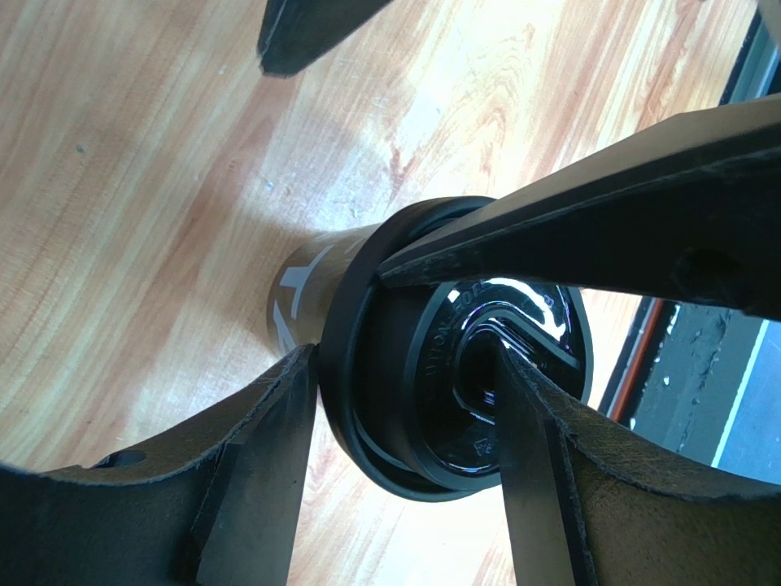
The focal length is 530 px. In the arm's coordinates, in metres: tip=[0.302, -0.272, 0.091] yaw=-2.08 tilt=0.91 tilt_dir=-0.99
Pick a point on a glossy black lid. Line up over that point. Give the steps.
Glossy black lid: pixel (428, 366)
Spot straight below the gripper: (403, 365)
Error right in the image ≈ -0.007 m (measured in the arm's xy plane; from this camera angle, the point appears right of the landing spot)
Error up in the image ≈ 0.004 m
Image right, in the arm's axes = (cos(yaw), sin(yaw)) = (cos(-2.08), sin(-2.08)) = (-0.487, -0.873)
Image up, in the arm's axes = (-sin(yaw), cos(yaw)) = (0.873, -0.487)
Move = error right · image right + error up · image up = -0.007 · (-0.487, -0.873) + 0.004 · (0.873, -0.487) = (0.007, 0.004) m
Goal = tip + move = (0.302, -0.272) + (0.007, 0.004) = (0.309, -0.268) m
Length of the move = √(0.007² + 0.004²) = 0.008 m
Already lined up (within 0.02 m)? 0.008 < 0.02, so yes
